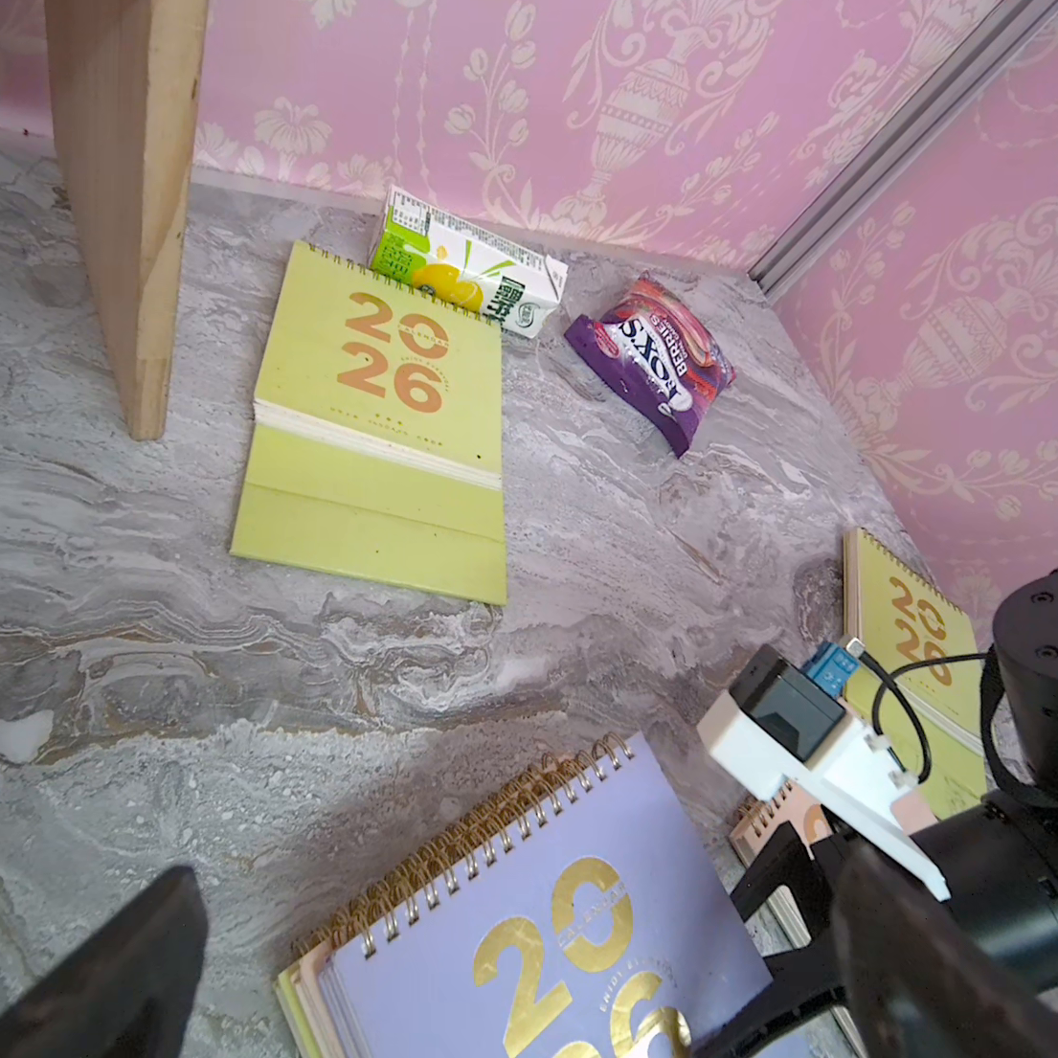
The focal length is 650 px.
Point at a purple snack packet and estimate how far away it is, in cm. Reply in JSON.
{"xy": [649, 349], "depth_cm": 51.9}
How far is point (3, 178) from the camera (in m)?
0.35
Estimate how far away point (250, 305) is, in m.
0.40
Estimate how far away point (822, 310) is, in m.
0.80
